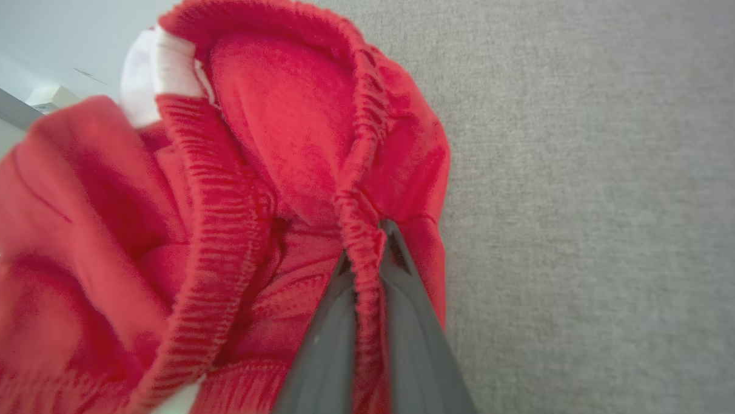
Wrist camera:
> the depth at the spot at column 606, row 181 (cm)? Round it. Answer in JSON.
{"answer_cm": 9}
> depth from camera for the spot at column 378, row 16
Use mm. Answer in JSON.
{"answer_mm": 153}
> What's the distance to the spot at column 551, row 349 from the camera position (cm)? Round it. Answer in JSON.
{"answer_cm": 8}
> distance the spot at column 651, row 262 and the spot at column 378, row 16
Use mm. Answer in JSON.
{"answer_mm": 153}
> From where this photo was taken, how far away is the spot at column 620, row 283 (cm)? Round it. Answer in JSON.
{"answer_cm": 8}
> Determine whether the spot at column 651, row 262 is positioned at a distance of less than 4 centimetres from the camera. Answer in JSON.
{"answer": false}
